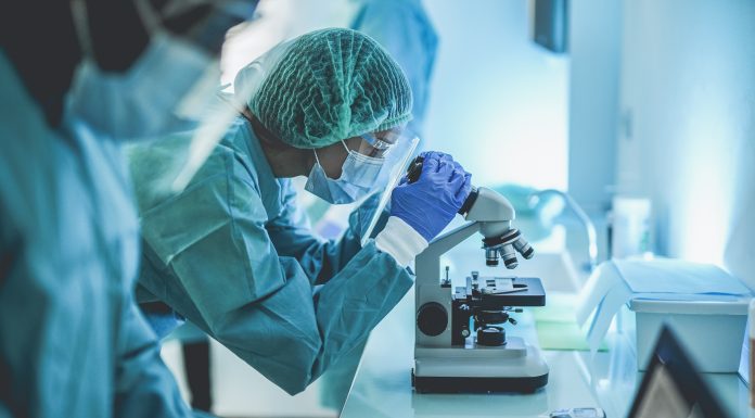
[INFO] object width the blue latex glove located at (432,194): 0.1 m
[INFO] the blue latex glove located at (432,194) depth estimate: 1.9 m
[INFO] estimated width of the microscope: 0.2 m
